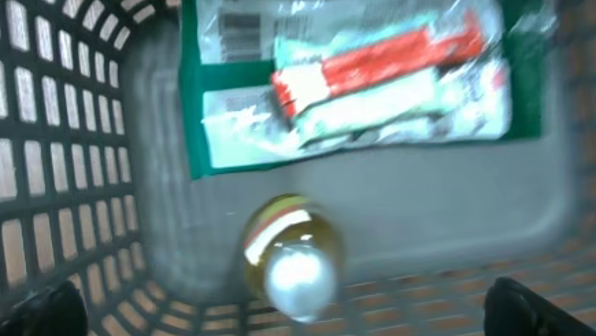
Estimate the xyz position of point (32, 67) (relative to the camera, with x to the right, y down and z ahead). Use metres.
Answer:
(-0.132, -0.050, 0.215)

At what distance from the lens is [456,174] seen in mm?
362

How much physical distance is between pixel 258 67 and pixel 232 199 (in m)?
0.102

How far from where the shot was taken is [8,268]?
0.185 meters

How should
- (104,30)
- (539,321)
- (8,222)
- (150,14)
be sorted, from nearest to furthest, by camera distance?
(539,321) → (8,222) → (104,30) → (150,14)

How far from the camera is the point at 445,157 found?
0.361 meters

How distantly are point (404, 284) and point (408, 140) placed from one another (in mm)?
109

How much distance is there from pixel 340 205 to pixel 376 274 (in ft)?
0.197

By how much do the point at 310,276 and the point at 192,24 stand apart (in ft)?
0.686

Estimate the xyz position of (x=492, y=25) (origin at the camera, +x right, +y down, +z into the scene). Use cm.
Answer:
(15.6, -11.4, 35.2)

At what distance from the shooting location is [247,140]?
13.14 inches

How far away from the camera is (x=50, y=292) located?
3.31 inches

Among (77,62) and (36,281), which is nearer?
(36,281)

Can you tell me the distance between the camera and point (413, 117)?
33.6cm

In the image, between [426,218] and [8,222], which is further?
[426,218]

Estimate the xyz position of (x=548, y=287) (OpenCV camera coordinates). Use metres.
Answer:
(0.166, 0.079, 0.300)

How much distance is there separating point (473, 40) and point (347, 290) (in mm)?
208

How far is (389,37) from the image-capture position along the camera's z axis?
0.318m

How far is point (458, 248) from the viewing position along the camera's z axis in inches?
14.20

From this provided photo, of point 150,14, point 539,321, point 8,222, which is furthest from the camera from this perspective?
point 150,14

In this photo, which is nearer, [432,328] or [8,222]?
[8,222]

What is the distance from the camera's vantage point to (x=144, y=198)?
13.13 inches

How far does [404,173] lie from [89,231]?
231mm
